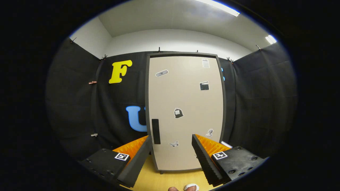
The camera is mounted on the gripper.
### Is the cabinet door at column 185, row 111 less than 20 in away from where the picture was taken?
yes

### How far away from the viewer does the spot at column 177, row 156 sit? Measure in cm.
The depth is 35.3 cm.

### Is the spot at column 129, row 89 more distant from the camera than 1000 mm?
no

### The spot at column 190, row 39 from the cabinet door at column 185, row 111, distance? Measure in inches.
46.9 in or so.

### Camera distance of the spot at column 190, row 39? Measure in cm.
92.6 cm or so.

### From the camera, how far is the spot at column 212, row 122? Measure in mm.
The spot at column 212, row 122 sits about 349 mm away.

